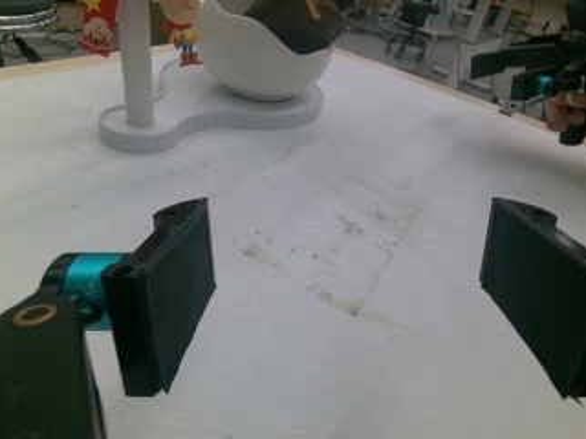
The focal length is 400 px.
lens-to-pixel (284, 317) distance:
0.204 m
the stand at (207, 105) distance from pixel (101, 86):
0.114 m
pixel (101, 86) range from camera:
0.392 m
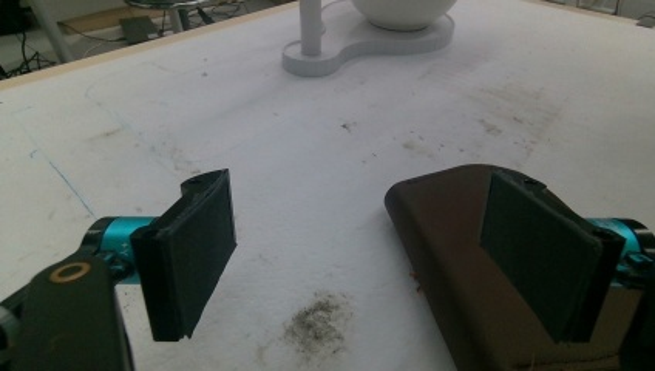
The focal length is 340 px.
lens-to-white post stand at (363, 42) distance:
0.361 m
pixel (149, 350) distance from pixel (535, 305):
0.143 m
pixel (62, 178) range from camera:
0.213 m
